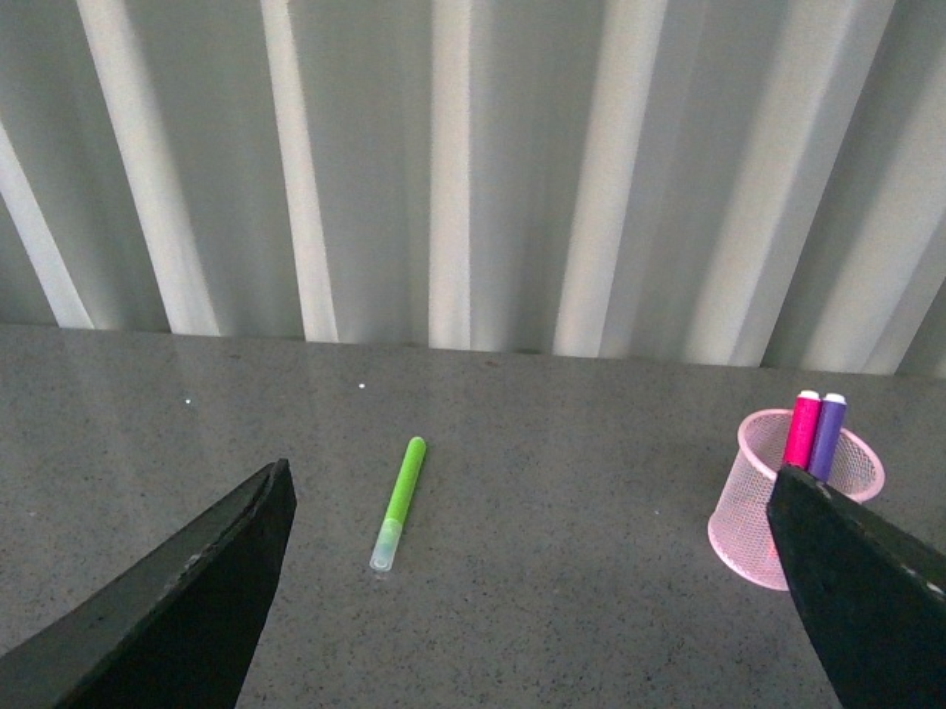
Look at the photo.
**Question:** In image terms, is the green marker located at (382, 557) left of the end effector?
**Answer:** Yes

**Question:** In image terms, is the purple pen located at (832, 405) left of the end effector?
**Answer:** No

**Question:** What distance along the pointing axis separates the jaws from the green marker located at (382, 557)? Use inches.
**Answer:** The green marker located at (382, 557): 8.6 in.

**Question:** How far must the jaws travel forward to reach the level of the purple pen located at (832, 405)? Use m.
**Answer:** 0.233 m from the fingertips.

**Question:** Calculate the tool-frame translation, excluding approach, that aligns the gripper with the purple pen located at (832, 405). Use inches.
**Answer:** It's 8.7 in right and 5.6 in down in the gripper's frame.

